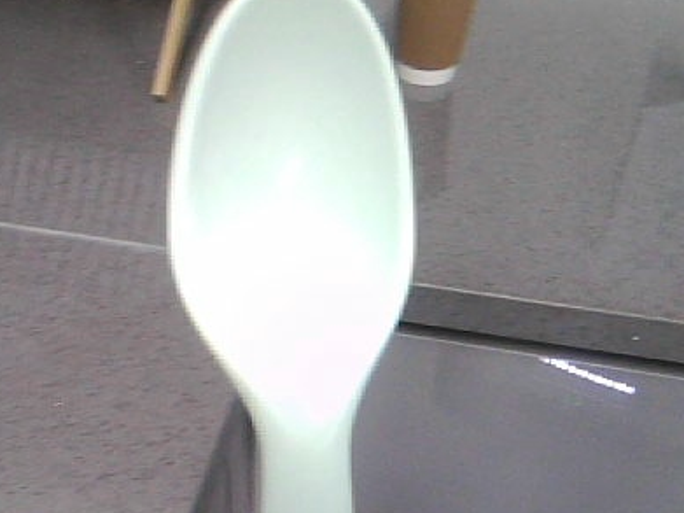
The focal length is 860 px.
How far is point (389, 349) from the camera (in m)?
0.72
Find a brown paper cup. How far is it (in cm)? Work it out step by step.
Pixel: (434, 20)
Edge pixels: (400, 34), (466, 37)
Size in the image = √((466 − 400)² + (37 − 34)²) = 66 px
True size ≈ 6.4 cm
Distance from the camera = focal length × true size ÷ size in the image = 860 × 6.4 ÷ 66 = 83.4 cm
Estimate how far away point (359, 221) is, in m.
0.15
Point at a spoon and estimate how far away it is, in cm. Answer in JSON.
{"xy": [291, 186], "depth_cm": 14.9}
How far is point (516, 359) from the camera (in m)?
0.70
